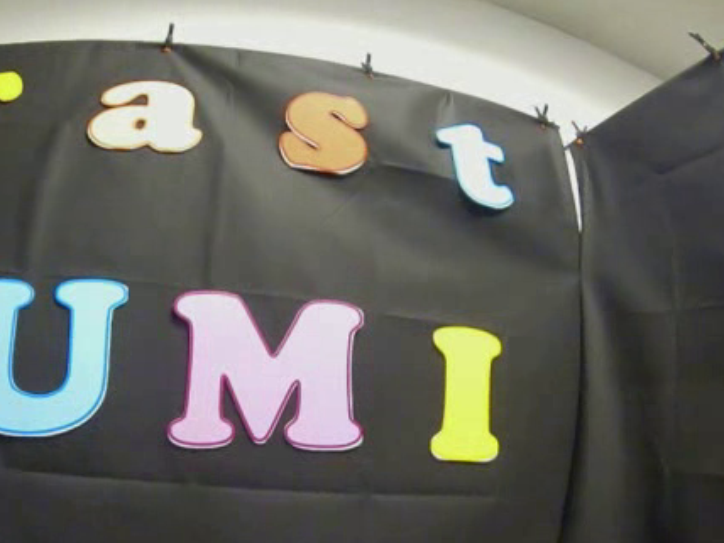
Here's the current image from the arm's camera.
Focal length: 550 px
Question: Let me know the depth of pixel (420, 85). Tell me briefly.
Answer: About 150.8 cm.

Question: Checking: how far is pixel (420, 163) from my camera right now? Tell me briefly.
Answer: 133.2 cm from the camera.

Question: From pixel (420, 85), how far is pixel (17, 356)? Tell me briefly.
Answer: About 128.4 cm.

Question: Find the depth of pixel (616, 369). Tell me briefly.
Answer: Around 117.2 cm.

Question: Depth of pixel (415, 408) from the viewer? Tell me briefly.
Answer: Somewhere near 100.8 cm.

